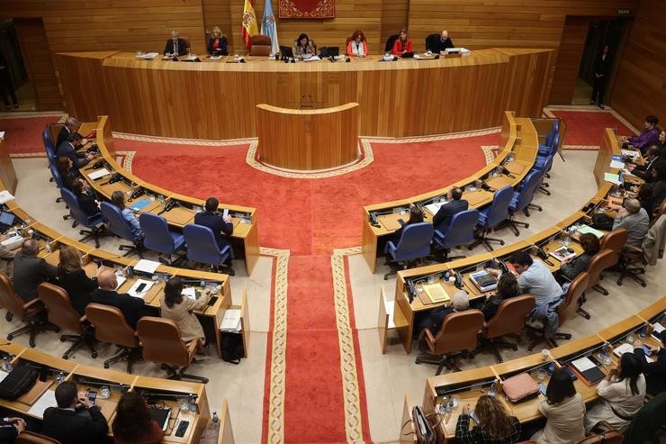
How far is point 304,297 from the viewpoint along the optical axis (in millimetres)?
7289

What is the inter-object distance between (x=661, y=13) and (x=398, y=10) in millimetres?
6194

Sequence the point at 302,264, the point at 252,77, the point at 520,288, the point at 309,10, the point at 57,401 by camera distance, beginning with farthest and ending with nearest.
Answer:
1. the point at 309,10
2. the point at 252,77
3. the point at 302,264
4. the point at 520,288
5. the point at 57,401

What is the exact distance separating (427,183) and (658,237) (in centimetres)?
414

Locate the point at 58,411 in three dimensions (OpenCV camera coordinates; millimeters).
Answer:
(-2245, 1543, 4344)

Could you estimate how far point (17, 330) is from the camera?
662cm

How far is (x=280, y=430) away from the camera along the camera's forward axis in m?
5.43

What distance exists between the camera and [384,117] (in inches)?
469

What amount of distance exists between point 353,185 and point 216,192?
101 inches

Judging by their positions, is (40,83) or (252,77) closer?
(252,77)

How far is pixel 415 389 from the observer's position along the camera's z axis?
19.5 feet

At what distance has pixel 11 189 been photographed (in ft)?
32.8

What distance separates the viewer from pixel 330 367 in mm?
6180

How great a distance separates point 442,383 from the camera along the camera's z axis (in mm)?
4852

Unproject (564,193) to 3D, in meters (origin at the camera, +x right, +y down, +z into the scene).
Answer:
(4.44, -0.55, 10.20)

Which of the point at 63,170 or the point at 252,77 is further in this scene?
the point at 252,77

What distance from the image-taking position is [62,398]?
432cm

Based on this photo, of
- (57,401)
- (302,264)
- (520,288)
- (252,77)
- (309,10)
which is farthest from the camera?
(309,10)

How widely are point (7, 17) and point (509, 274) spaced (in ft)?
43.5

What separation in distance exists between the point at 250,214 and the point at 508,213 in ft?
13.3

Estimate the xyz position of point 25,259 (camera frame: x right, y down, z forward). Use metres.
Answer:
(-3.53, 0.43, 6.11)

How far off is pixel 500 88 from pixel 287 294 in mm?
8050

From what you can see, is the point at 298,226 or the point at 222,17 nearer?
the point at 298,226
